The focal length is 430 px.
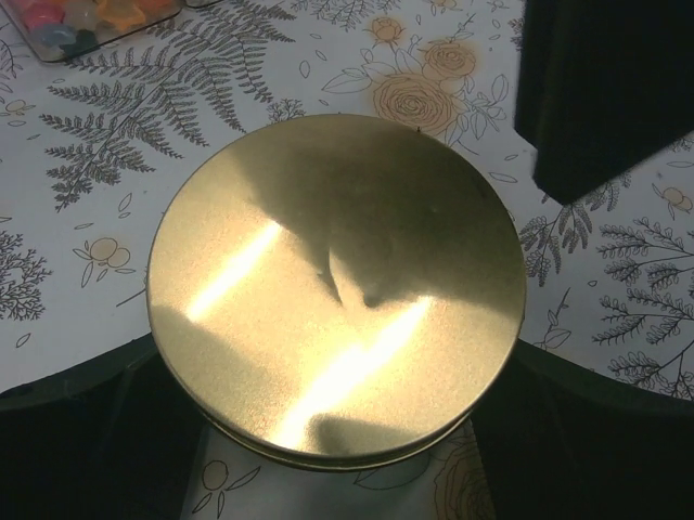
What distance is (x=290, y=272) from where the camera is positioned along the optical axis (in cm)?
8.9

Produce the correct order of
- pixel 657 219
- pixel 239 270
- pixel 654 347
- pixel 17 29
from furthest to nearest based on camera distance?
pixel 17 29 → pixel 657 219 → pixel 654 347 → pixel 239 270

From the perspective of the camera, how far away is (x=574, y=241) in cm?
17.9

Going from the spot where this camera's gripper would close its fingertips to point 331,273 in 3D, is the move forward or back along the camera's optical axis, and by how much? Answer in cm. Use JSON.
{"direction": "back", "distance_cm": 6.0}

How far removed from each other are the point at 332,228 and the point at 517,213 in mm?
121

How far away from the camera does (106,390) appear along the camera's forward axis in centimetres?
7.8

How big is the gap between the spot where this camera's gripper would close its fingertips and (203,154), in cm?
9.5

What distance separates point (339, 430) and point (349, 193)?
0.05m

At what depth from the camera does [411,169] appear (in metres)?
0.10

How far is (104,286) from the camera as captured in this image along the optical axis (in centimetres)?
15.6

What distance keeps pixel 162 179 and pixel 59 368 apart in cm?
8.2

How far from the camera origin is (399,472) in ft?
0.45

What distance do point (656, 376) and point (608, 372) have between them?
0.02 metres

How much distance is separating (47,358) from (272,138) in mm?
112

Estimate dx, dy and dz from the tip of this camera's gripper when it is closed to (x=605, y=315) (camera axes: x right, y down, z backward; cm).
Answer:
(10.6, 0.2, -1.6)

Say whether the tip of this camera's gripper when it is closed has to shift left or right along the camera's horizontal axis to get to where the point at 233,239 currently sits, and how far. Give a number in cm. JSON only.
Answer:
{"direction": "left", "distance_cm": 2.1}

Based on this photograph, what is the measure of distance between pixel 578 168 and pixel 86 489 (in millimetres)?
116

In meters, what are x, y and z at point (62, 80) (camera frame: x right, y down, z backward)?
(-0.131, -0.087, -0.199)

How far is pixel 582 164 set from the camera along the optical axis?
9.3cm

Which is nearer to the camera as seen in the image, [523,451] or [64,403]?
[64,403]

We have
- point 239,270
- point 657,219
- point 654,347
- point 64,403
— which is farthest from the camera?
point 657,219

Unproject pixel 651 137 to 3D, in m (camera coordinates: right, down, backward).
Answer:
(0.064, -0.026, -0.086)

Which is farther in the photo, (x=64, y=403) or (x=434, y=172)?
(x=434, y=172)

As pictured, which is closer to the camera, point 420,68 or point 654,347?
point 654,347

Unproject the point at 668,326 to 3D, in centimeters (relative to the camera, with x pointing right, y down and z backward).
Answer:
(12.9, 2.5, -16.5)

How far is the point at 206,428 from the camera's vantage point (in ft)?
0.45

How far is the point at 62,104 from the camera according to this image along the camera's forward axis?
193 mm
